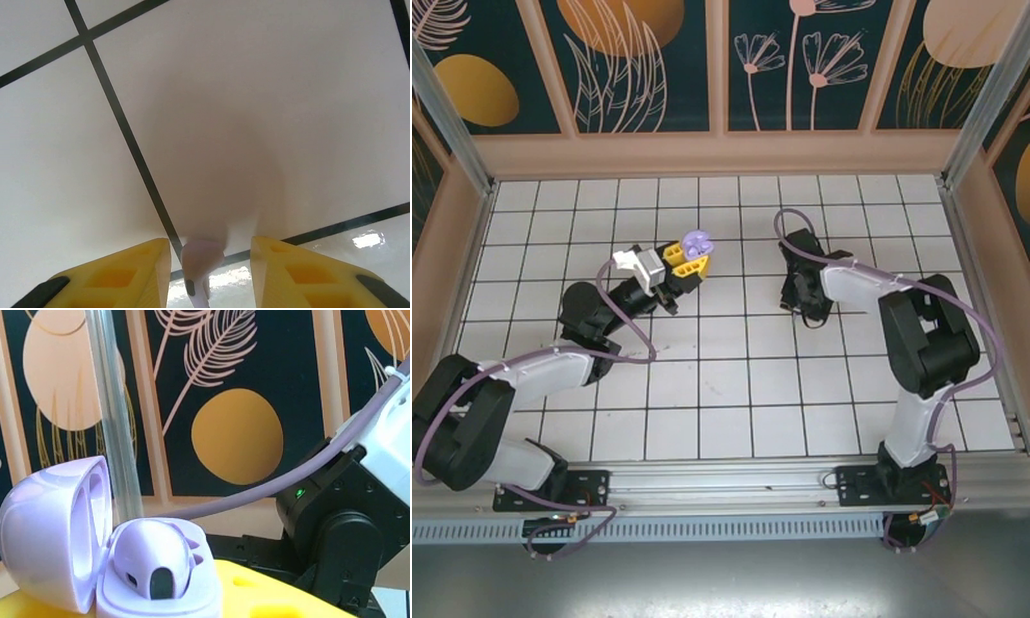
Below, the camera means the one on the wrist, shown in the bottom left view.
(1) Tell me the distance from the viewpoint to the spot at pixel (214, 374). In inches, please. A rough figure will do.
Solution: 30
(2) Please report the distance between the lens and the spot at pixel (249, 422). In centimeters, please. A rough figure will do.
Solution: 76
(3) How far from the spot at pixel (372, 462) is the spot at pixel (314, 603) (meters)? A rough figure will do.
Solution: 0.19
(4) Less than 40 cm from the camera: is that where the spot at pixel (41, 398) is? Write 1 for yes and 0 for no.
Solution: 0
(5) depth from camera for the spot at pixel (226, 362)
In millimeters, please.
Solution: 746
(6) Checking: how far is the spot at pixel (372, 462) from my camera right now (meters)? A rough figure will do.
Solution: 0.24
